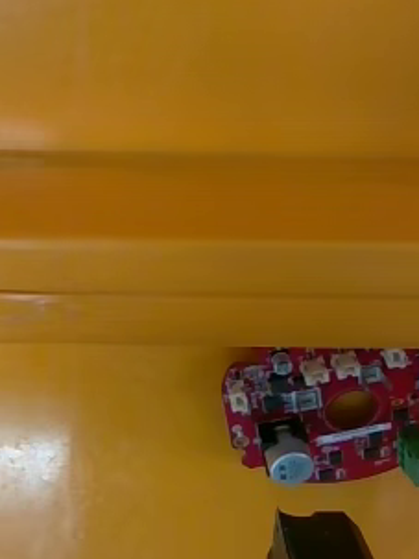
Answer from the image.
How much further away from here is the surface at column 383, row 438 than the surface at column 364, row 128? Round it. How much farther the surface at column 383, row 438 is than the surface at column 364, row 128 from the camera: 0.05 m.
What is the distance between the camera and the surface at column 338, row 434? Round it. The z-distance from the camera to the surface at column 338, row 434 is 0.29 m.
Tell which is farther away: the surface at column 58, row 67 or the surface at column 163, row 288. Of the surface at column 58, row 67 and the surface at column 163, row 288, the camera is farther from the surface at column 58, row 67.
